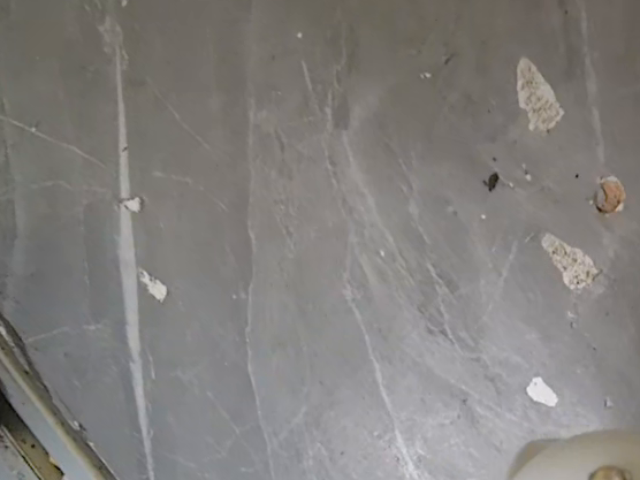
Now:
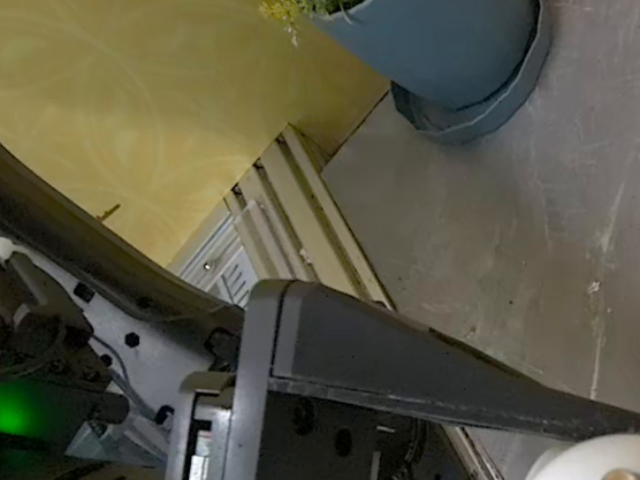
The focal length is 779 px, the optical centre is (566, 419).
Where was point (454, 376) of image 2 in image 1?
moved
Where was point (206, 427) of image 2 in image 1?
moved
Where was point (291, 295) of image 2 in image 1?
moved
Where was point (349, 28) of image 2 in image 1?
out of view
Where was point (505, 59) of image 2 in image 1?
out of view
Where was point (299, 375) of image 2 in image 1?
moved
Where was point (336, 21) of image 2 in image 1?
out of view
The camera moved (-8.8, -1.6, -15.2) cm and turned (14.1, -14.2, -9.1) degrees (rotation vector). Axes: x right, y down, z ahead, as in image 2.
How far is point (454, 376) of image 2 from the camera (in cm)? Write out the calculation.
Same point in image 1: it moved, so can't triangulate
Depth ≈ 15.5 cm
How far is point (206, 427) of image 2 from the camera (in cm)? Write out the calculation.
Same point in image 1: it moved, so can't triangulate
Depth ≈ 15.2 cm
